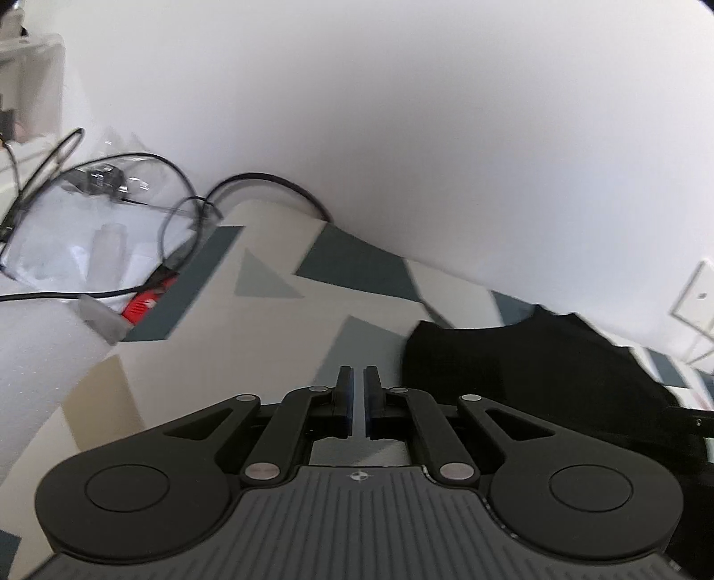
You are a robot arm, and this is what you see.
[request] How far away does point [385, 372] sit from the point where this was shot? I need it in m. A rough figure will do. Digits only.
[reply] 0.21
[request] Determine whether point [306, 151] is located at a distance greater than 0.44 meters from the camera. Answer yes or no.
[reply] No
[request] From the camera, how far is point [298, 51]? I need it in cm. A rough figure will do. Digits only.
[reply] 23
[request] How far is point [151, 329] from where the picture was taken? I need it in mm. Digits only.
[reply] 186
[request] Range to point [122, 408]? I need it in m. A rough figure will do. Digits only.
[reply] 0.14
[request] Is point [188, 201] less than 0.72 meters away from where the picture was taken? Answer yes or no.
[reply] Yes
